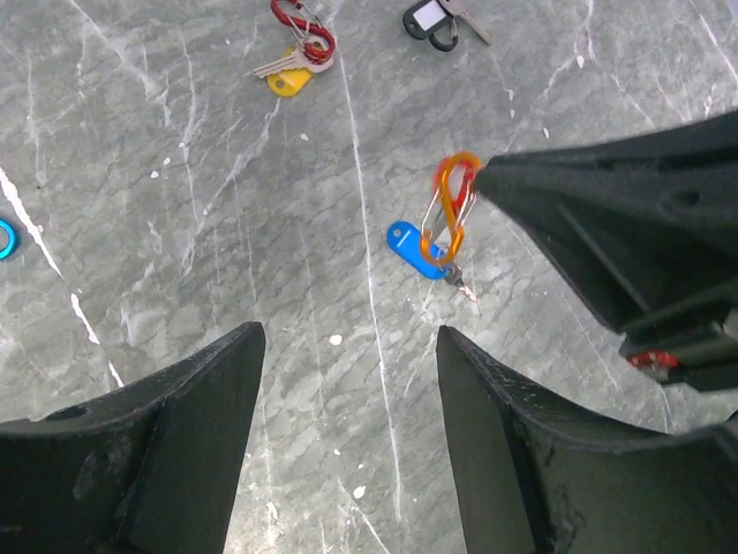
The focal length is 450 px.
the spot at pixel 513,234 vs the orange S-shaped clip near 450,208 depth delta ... 5.0 inches.
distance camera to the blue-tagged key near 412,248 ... 11.8 inches.
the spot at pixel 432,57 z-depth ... 12.8 inches.
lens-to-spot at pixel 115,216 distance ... 10.0 inches.
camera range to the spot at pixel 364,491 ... 11.0 inches.
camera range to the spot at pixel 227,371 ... 4.5 inches.
